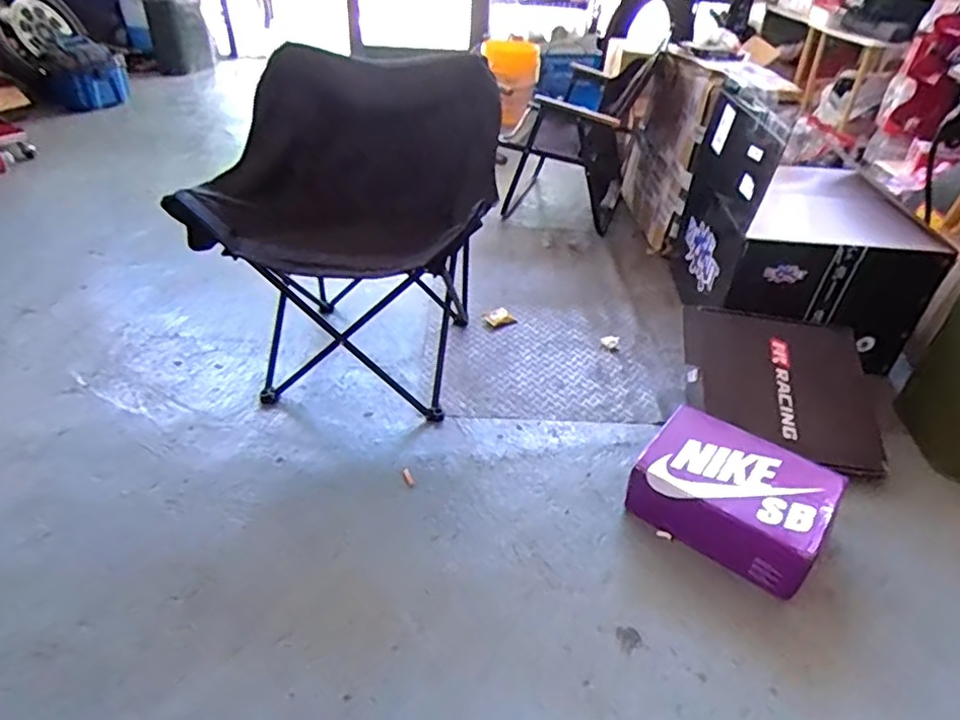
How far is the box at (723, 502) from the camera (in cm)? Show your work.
Opposite edges: (642, 452), (823, 543)
Actual size ≈ 37.2 cm
Size in pixels = sqrt((823 - 642)^2 + (543 - 452)^2) = 203 px
Focal length ≈ 610 px
Depth = focal length * actual size / size in pixels = 610 * 37.2 / 203 = 111.8 cm
